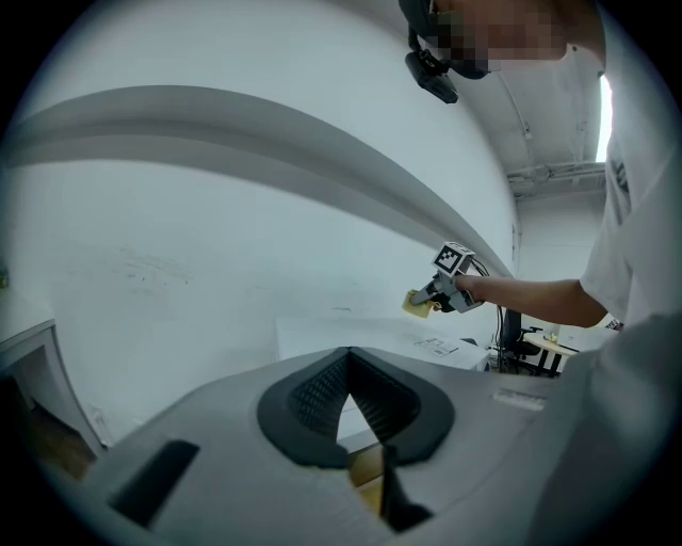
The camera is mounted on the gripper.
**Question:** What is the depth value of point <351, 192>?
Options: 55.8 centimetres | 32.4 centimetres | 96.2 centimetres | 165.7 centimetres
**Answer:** 55.8 centimetres

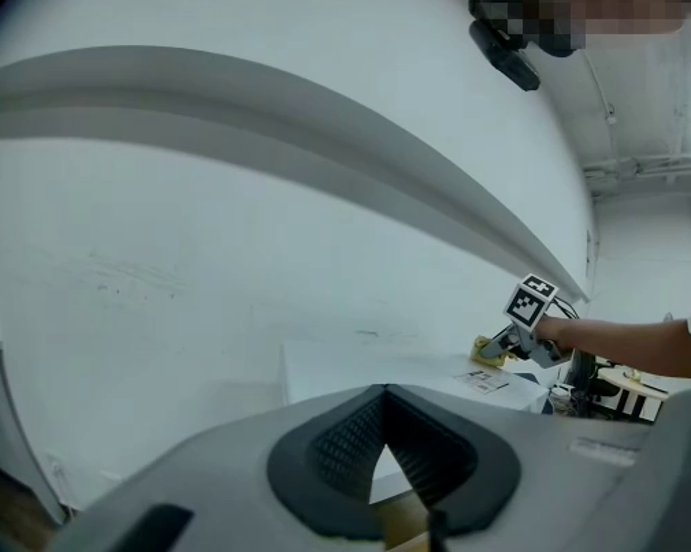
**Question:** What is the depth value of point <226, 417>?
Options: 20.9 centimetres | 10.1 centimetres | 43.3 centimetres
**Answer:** 43.3 centimetres

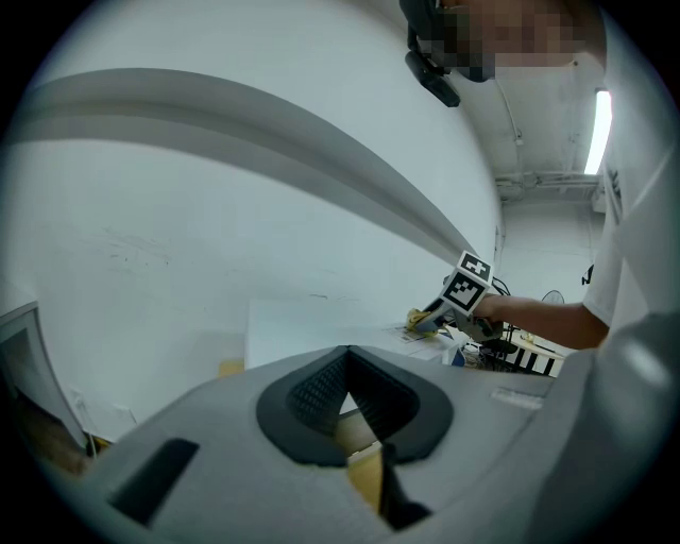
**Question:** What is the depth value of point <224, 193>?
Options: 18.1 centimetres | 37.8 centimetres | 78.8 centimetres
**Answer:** 37.8 centimetres

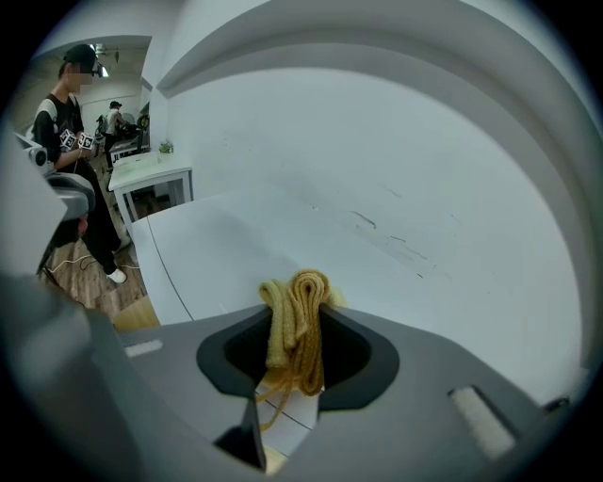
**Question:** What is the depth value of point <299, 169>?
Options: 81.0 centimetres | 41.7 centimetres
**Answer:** 41.7 centimetres

